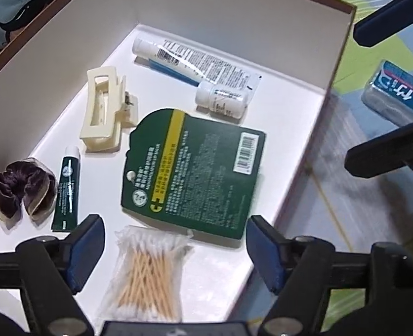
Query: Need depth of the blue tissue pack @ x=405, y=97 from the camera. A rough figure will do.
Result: approx. 0.34 metres
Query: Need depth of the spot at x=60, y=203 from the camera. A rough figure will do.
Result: approx. 0.31 metres
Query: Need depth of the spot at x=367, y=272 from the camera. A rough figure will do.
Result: approx. 0.09 metres
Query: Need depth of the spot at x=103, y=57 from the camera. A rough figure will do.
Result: approx. 0.39 metres
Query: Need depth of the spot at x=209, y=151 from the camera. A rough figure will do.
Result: approx. 0.30 metres
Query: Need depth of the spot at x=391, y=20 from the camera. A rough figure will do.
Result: approx. 0.19 metres
